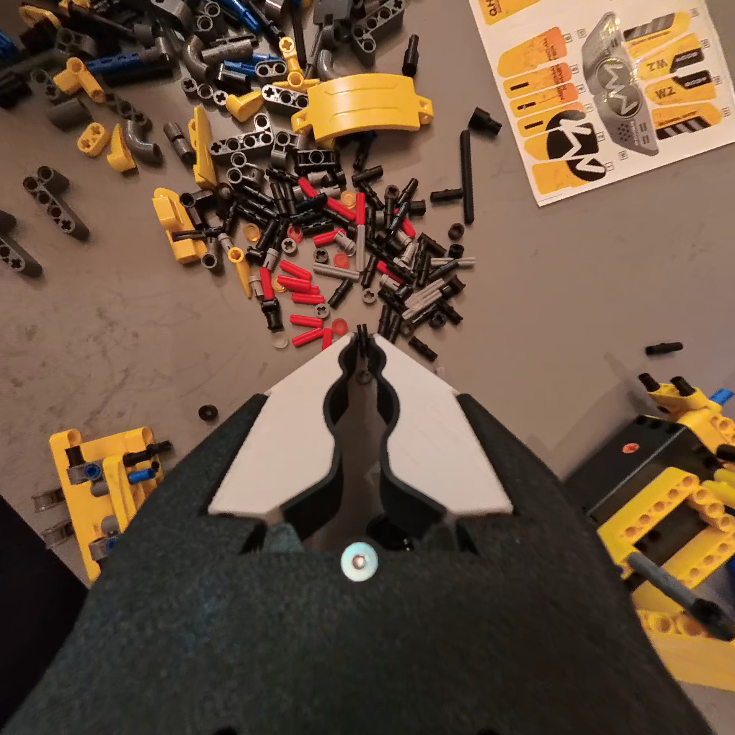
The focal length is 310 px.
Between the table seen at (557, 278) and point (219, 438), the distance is 178mm.
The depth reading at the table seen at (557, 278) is 166mm.
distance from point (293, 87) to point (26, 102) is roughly 129mm
